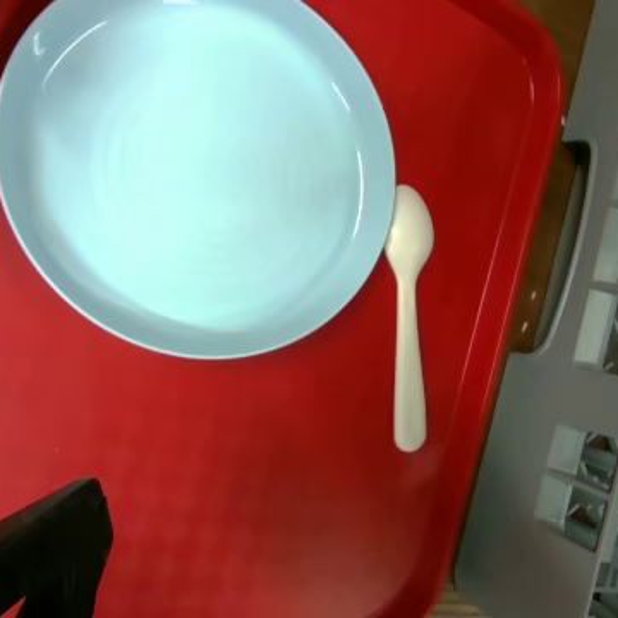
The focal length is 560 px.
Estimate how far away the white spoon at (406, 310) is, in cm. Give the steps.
Real size ≈ 15.7 cm
Opposite edges: (402, 450), (411, 188)
Size in pixels = √((411 - 402)² + (450 - 188)²) = 262 px
Distance from the camera = focal length × real size / size in pixels = 560 × 15.7 / 262 = 33.6 cm
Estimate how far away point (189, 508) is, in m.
0.287
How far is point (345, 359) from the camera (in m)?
0.322
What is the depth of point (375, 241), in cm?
30.7
